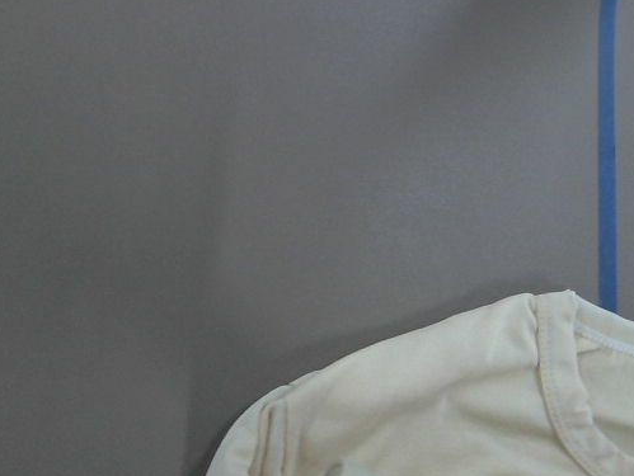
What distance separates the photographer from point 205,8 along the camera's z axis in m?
0.260

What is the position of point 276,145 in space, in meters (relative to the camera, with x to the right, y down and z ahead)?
(-0.018, -0.040, 0.256)

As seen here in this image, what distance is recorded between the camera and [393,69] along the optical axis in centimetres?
27.9

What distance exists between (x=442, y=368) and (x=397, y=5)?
17.3 centimetres

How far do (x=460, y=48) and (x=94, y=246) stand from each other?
0.642 ft

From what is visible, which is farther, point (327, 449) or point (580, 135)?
point (580, 135)

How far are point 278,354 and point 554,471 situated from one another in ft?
0.419

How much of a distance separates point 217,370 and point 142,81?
124mm

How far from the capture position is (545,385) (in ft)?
0.860

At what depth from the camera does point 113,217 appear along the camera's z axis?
231 mm

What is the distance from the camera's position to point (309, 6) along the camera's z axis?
0.274 metres

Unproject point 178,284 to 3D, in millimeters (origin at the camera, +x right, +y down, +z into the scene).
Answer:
(-55, 19, 233)

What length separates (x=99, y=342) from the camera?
0.221 metres

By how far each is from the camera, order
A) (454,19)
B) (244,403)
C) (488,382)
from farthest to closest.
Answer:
(454,19) > (488,382) > (244,403)

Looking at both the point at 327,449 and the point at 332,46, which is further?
the point at 332,46

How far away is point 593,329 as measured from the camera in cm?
27.6

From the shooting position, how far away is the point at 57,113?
23.4 cm

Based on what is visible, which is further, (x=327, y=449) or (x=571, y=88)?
(x=571, y=88)

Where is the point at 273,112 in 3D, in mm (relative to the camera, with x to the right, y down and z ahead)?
(-19, -56, 259)

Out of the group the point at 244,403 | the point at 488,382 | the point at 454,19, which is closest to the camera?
the point at 244,403

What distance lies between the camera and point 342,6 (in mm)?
279

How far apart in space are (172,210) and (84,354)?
0.064m

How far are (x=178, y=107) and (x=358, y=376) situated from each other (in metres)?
0.135
